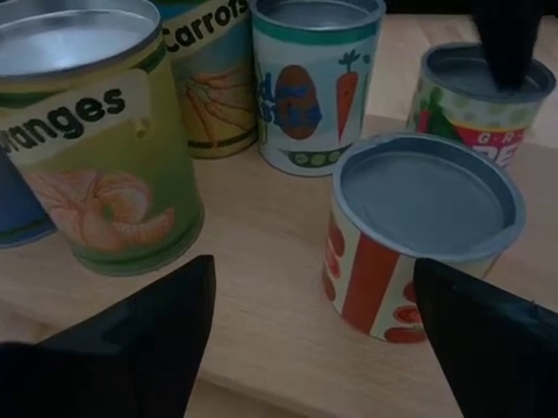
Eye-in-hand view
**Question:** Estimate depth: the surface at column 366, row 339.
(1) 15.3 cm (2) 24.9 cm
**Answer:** (1)

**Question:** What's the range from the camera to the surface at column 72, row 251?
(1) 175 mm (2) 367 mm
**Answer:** (1)

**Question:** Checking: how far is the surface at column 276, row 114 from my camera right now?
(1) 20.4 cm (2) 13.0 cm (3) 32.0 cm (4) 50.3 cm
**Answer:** (1)

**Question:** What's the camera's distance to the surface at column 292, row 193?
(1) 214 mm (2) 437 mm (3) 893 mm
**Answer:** (1)

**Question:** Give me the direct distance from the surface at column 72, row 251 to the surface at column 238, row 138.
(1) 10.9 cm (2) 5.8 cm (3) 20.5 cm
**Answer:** (1)

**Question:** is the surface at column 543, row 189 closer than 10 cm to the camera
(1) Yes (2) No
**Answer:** (2)

